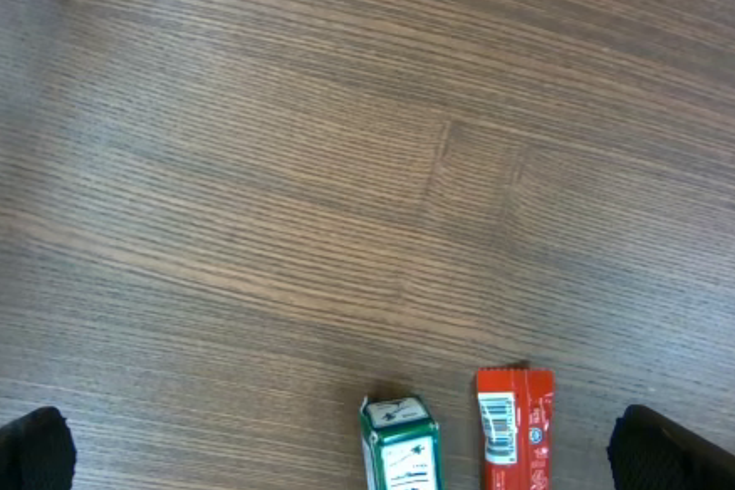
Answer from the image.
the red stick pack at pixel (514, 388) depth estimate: 25 centimeters.
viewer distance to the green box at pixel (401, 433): 22 centimeters.
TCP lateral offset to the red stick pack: 8 centimeters right.
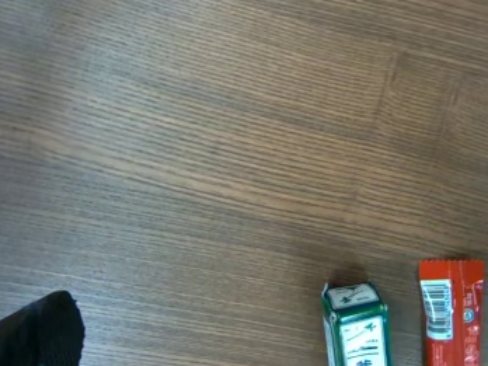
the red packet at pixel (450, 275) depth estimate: 25 centimeters.
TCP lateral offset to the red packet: 8 centimeters right.
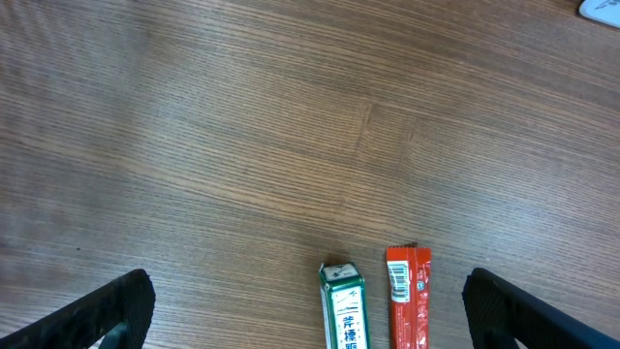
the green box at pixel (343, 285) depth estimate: 22 centimeters.
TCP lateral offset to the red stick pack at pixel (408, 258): 8 centimeters right.
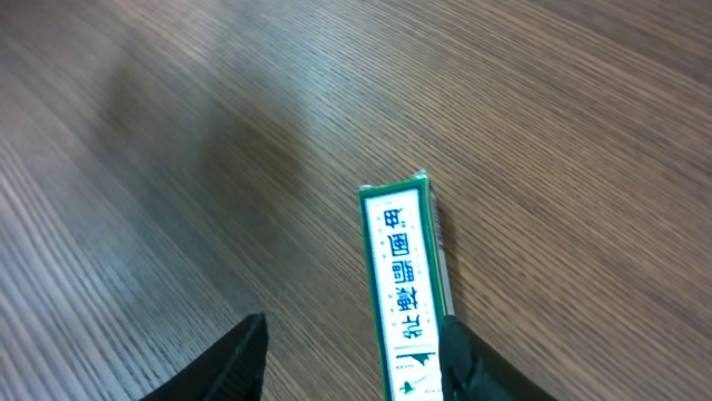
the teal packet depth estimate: 15 centimeters.
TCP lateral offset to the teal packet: 2 centimeters right.
